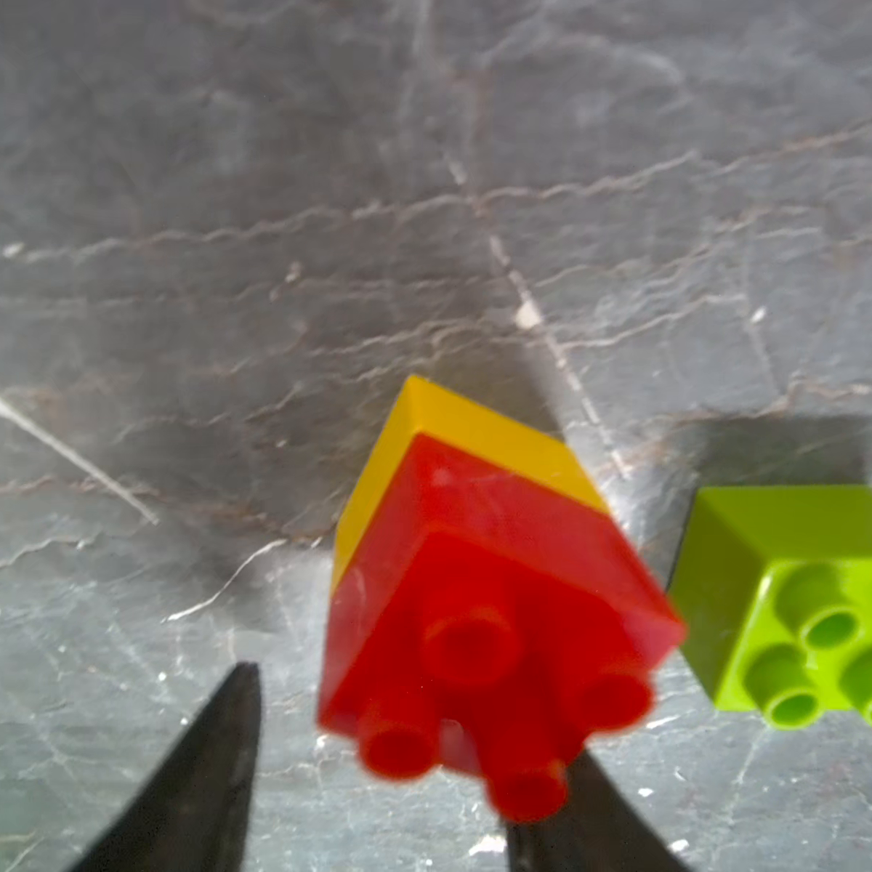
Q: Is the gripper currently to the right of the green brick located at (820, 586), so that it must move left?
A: No
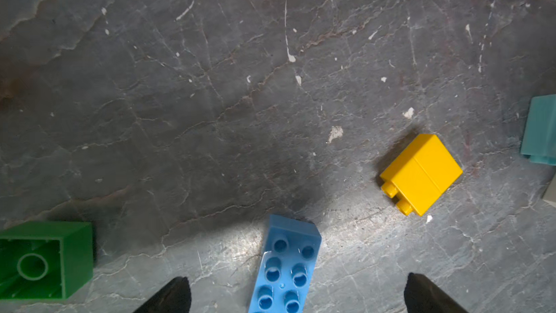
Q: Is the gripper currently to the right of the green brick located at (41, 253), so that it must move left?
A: Yes
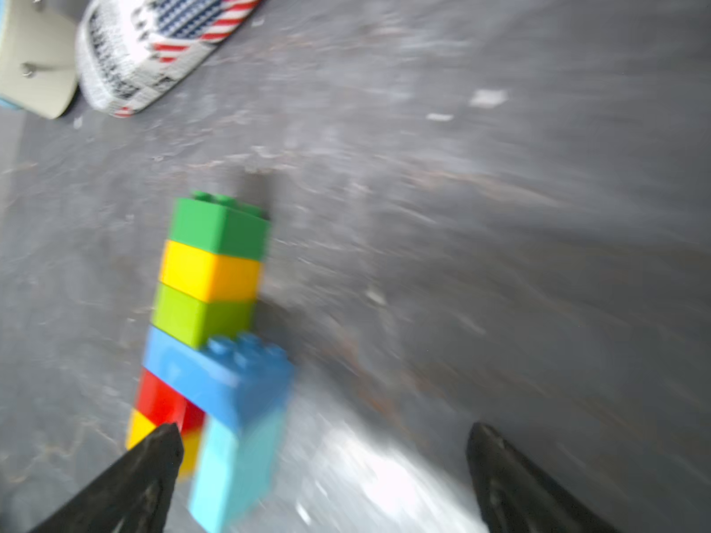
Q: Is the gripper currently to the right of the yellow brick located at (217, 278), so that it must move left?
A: Yes
